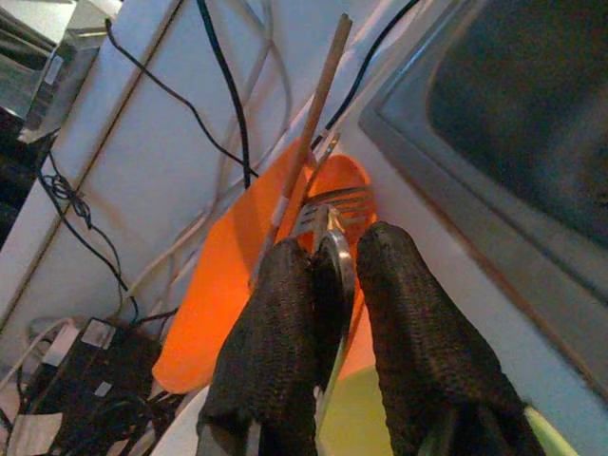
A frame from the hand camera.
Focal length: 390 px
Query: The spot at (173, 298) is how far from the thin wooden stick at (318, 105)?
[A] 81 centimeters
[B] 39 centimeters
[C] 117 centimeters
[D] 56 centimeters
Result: [B] 39 centimeters
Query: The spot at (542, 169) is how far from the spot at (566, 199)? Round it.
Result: 3 centimeters.
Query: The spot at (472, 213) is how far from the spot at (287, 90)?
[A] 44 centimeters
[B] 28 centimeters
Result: [B] 28 centimeters
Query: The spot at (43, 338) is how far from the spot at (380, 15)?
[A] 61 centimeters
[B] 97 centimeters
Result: [A] 61 centimeters
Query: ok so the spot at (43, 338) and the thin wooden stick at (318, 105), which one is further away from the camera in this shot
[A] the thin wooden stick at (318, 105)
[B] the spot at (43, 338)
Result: [B] the spot at (43, 338)
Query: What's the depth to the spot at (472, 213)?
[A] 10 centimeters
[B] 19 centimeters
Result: [B] 19 centimeters
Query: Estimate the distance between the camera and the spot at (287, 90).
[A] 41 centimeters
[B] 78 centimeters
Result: [A] 41 centimeters
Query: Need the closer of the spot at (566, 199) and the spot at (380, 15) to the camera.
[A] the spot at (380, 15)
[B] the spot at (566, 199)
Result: [B] the spot at (566, 199)
